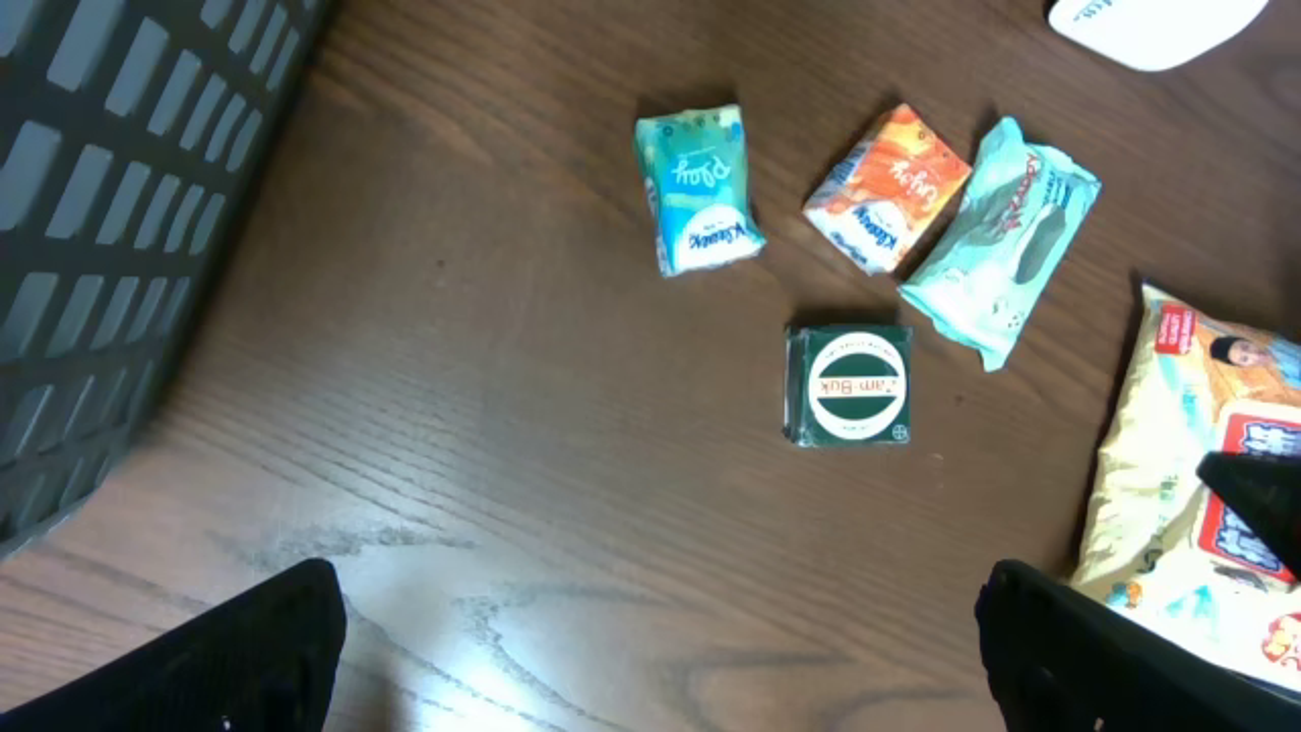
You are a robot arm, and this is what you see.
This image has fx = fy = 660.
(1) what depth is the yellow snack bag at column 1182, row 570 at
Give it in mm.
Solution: 371mm, roughly.
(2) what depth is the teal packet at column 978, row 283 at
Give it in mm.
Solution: 340mm, roughly.
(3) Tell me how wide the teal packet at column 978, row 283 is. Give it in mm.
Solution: Just about 55mm.
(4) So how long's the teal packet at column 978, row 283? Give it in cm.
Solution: It's 11.1cm long.
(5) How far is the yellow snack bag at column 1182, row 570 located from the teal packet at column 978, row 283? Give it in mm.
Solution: About 209mm.
